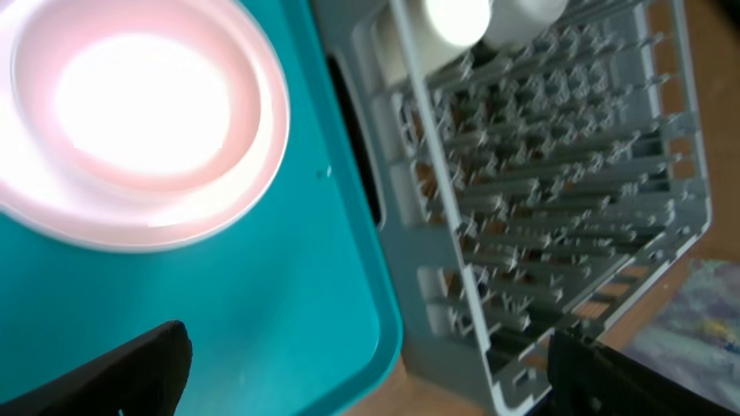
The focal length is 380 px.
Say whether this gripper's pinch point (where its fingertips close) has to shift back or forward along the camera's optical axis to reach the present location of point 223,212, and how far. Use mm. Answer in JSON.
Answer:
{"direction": "forward", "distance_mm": 164}

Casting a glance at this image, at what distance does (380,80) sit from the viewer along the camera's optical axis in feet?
0.914

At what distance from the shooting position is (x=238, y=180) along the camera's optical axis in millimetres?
275

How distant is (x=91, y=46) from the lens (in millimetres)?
231

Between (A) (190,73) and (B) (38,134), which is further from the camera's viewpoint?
(A) (190,73)

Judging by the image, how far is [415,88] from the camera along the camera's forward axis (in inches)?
9.72

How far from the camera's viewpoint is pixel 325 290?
0.315 m

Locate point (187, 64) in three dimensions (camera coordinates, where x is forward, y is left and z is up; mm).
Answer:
(260, 128, 101)

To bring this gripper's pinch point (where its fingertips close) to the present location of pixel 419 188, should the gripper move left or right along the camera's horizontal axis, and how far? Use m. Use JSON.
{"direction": "right", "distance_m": 0.038}

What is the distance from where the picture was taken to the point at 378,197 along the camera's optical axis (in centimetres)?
31.4

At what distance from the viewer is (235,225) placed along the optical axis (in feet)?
0.912

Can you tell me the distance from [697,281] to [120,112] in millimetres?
998

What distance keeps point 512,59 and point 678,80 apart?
0.906 ft

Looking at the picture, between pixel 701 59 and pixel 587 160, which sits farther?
pixel 701 59

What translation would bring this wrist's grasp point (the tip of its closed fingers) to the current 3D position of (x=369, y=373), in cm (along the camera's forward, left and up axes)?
(23.3, 0.0, -11.1)

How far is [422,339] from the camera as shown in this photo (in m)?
0.327

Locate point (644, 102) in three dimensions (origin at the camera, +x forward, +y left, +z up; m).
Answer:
(0.538, -0.396, 0.154)

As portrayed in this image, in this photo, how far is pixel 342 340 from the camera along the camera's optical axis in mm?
323

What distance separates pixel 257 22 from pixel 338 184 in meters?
0.142

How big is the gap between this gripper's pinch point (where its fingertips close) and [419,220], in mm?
204

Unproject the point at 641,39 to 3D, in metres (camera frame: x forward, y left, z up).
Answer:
(0.509, -0.371, 0.232)

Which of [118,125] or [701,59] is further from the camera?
[701,59]

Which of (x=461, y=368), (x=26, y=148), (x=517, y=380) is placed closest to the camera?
(x=26, y=148)

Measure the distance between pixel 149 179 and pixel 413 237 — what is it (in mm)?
192

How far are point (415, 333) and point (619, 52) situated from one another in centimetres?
49.6

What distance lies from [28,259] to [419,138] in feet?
0.844

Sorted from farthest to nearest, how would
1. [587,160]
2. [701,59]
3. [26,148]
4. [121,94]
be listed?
[701,59]
[587,160]
[121,94]
[26,148]
